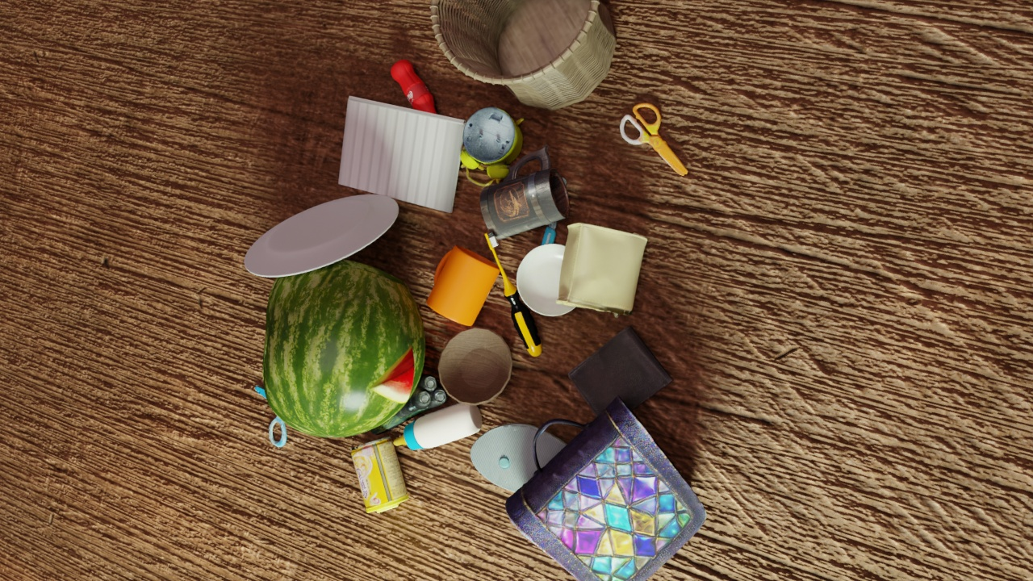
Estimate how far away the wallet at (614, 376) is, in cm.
104.7
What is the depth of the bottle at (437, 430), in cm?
112.3
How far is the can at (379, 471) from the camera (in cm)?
114.2
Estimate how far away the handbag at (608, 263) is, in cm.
103.0
